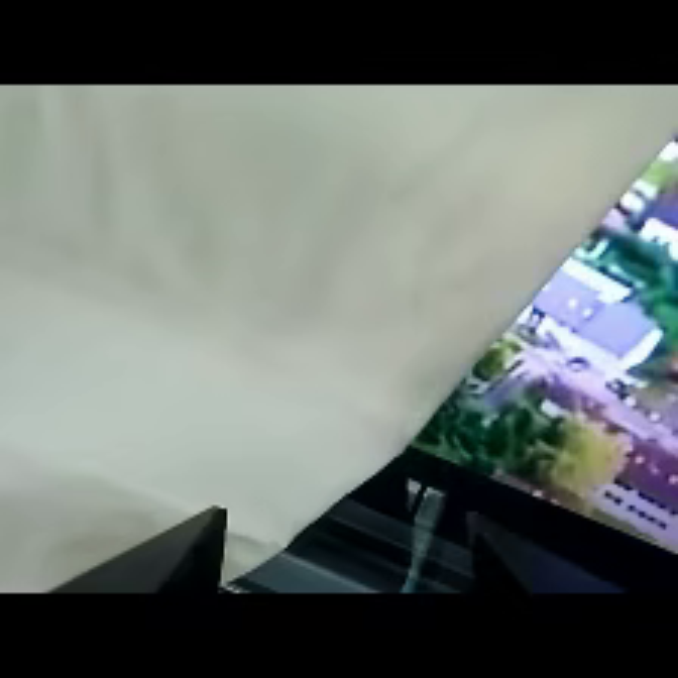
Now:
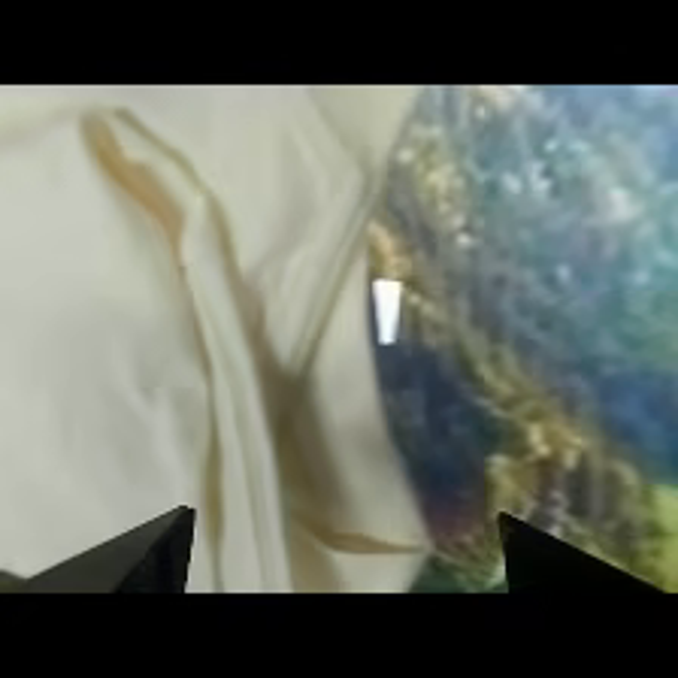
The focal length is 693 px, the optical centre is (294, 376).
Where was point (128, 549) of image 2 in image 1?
on the gripper
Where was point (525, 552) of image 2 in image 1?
on the gripper
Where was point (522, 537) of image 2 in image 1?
on the gripper
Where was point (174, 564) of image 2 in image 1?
on the gripper
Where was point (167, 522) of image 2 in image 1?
on the gripper
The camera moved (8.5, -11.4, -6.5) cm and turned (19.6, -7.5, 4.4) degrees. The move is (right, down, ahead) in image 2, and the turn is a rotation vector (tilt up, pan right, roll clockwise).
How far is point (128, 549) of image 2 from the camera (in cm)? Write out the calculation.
In image 1: it moves with the camera, so can't triangulate
Estimated depth ≈ 12.7 cm
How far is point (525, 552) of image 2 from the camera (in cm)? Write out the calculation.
In image 1: it moves with the camera, so can't triangulate
Estimated depth ≈ 15.1 cm
